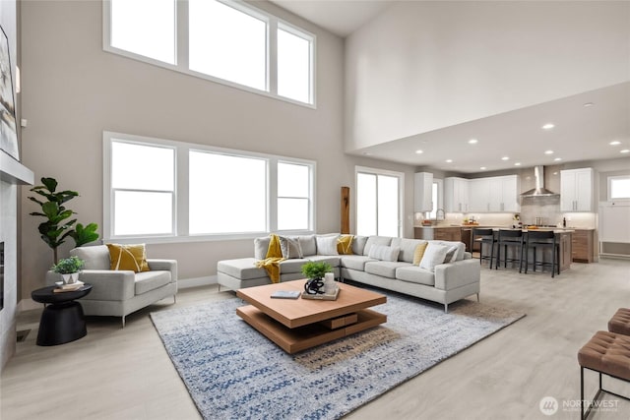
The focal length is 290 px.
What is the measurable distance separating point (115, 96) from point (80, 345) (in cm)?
344

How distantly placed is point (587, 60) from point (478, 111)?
1276 mm

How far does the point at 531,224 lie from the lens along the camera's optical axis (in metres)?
9.20

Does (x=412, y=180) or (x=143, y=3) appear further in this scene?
(x=412, y=180)

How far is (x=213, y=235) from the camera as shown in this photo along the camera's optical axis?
17.2ft

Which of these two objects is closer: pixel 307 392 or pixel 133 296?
pixel 307 392

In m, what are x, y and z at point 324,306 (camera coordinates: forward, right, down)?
(2.76, 0.09, 0.90)

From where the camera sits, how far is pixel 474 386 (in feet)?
6.84

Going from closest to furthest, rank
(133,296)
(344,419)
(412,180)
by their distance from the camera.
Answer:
(344,419) → (133,296) → (412,180)

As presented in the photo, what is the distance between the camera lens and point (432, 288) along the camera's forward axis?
12.2 feet

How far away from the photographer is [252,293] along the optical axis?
3.23 m

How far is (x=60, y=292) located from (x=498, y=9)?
647 centimetres

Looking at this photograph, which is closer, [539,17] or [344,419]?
[344,419]

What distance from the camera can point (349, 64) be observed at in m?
7.11

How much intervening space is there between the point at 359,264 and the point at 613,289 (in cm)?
406

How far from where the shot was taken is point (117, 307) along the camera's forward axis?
10.4 ft

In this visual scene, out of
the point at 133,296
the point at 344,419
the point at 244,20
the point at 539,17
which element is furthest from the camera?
the point at 244,20

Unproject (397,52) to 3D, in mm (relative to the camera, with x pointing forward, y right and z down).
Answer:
(5910, 1647, -3156)

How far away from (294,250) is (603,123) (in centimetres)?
540

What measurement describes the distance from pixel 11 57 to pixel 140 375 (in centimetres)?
300

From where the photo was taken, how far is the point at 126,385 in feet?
6.95

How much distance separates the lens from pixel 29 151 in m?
3.81

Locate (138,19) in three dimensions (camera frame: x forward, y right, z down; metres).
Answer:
(4.66, -2.79, -3.02)
